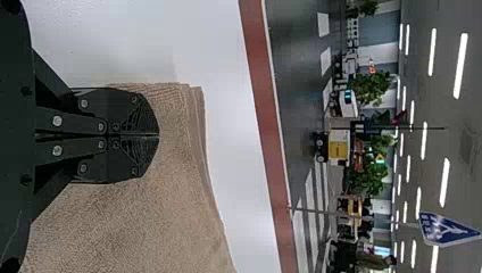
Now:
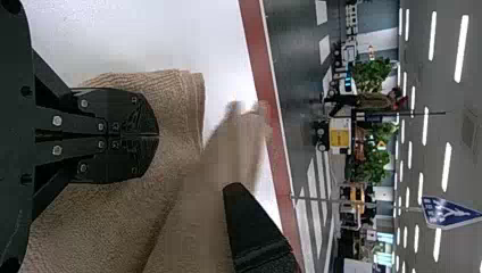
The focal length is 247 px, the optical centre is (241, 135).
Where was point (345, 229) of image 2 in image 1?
[341, 241]
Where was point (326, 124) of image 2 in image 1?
[325, 135]
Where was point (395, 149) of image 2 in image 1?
[393, 162]
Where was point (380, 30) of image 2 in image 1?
[380, 43]
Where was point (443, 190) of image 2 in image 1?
[441, 206]
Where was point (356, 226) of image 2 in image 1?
[353, 239]
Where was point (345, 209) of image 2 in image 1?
[342, 222]
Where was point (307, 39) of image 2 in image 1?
[309, 51]
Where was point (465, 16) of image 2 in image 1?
[464, 34]
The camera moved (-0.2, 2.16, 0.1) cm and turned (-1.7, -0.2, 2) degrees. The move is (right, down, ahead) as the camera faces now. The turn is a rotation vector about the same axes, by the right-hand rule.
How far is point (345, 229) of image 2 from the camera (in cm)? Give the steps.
In image 1: (341, 241)
Lens distortion: small
With the camera's turn undone = (341, 241) rotated by (1.7, 0.2, -2) degrees = (344, 229)
Parallax in x = 344 - 345 = -1 px, too small to triangulate
Depth ~ 793.5 cm
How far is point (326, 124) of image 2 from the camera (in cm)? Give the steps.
In image 1: (325, 135)
Lens distortion: small
With the camera's turn undone = (325, 135) rotated by (1.7, 0.2, -2) degrees = (326, 125)
Parallax in y = 125 - 124 = 1 px, too small to triangulate
Depth ~ 532.3 cm
